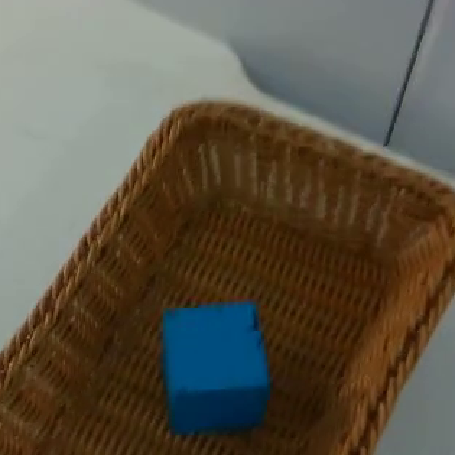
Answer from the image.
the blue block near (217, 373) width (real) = 5.1 centimetres
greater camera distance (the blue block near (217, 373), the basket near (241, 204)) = the basket
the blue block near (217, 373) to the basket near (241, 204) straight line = 16.4 centimetres
